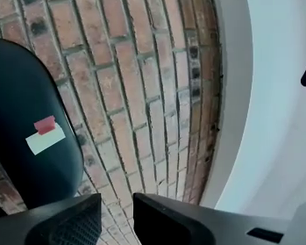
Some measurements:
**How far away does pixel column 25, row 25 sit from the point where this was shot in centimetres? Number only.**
15

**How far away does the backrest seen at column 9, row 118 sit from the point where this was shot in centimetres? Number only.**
15

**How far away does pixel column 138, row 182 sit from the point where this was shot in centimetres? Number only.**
47

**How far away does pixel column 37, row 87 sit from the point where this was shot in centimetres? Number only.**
18

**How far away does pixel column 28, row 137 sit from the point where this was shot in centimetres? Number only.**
18

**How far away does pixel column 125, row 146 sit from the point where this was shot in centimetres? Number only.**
38

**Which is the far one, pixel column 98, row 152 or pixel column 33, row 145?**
pixel column 98, row 152

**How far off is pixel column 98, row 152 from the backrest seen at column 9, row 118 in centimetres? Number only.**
24

